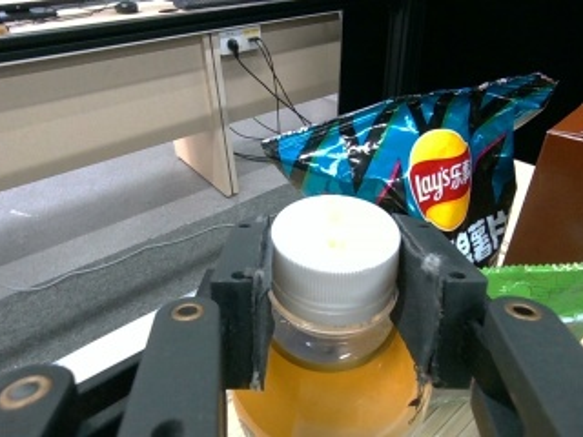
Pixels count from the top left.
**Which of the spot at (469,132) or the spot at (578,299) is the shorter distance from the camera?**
The spot at (578,299)

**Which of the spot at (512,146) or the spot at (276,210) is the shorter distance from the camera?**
The spot at (512,146)

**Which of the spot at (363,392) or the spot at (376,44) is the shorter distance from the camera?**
The spot at (363,392)

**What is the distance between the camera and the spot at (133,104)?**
135.3 cm

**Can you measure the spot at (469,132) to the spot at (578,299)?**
11.0 cm

